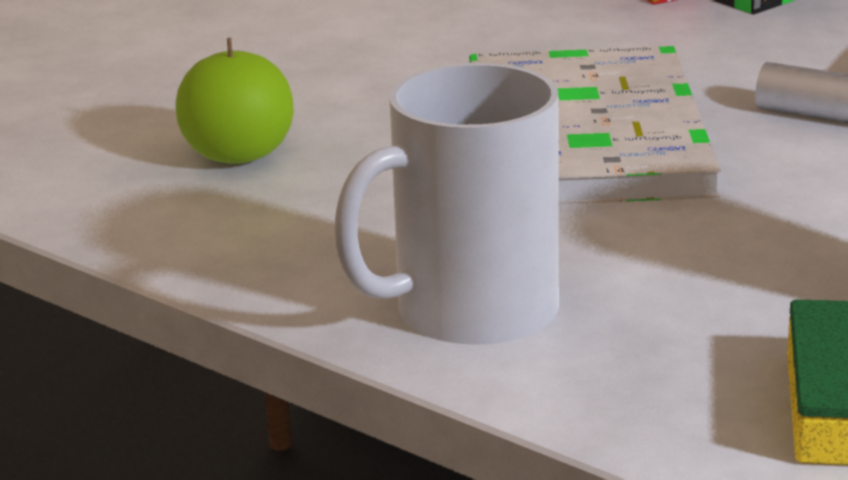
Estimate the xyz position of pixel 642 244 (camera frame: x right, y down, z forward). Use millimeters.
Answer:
(107, 2, 966)

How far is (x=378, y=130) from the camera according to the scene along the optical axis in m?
1.102

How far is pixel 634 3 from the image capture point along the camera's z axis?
127.3 cm

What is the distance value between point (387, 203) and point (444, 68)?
0.136 m

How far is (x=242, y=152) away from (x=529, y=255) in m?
0.231

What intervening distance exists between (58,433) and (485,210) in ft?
5.838

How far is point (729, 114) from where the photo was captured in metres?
1.106

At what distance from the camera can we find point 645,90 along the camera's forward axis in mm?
1101

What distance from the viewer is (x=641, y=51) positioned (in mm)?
1155

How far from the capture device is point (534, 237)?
0.870m

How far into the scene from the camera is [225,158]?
1.050 meters

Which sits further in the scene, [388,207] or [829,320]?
[388,207]

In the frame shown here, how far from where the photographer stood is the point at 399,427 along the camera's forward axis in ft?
2.809

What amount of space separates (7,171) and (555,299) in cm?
33.7

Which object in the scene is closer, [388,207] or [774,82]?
[388,207]

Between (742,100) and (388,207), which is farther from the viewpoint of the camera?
(742,100)

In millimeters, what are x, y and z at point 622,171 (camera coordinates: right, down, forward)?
(101, -35, 1006)

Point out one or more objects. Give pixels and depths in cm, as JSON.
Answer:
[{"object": "book", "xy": [623, 124], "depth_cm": 106.0}]
